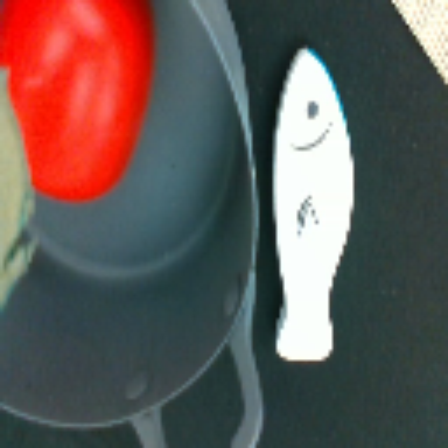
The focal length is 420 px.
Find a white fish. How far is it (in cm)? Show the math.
Location: (313, 162)
Edges: (274, 204), (351, 204)
Size in the image = 351 - 274 = 77 px
Real size ~ 3.0 cm
Distance from the camera = focal length * real size / size in the image = 420 * 3.0 / 77 = 16.4 cm
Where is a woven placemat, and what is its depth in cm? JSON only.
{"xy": [428, 19], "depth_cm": 15.7}
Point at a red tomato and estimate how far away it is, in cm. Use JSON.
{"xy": [82, 71], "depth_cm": 14.9}
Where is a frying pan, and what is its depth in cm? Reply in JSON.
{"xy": [127, 299], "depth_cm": 18.6}
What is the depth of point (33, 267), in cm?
18.0
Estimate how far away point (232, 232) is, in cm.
16.5
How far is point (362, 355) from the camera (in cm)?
20.9
